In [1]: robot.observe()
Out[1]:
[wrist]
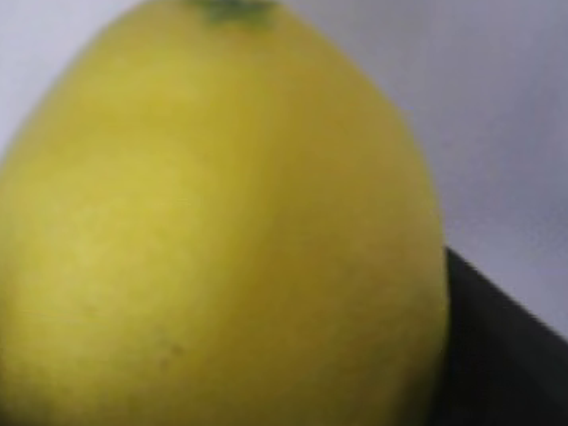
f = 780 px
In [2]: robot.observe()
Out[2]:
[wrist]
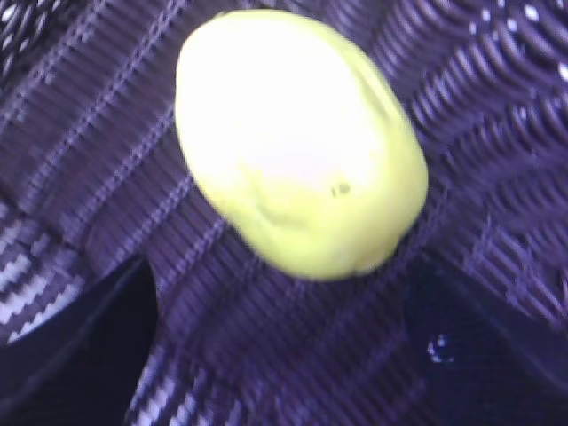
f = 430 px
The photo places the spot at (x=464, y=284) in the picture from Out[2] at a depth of 98 mm.
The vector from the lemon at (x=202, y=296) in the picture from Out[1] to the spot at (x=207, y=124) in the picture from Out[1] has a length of 17 mm.
